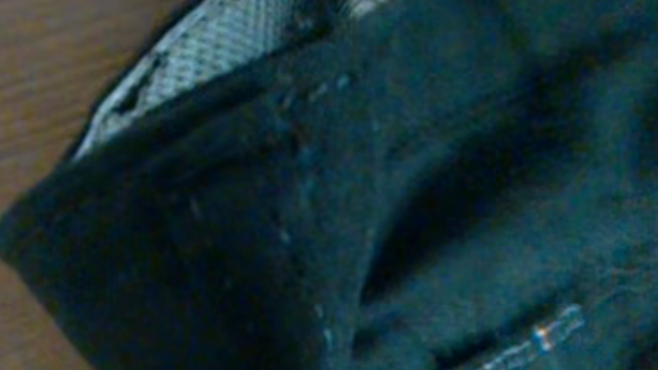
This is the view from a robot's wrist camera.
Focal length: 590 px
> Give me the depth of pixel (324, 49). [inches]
approx. 4.6 in
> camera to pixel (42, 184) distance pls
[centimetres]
approx. 9.9 cm
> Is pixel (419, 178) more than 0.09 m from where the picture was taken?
yes
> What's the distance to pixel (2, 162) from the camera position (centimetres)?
approx. 9.8 cm
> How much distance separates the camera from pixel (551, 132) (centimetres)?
approx. 15.4 cm
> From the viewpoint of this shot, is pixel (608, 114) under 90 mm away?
no
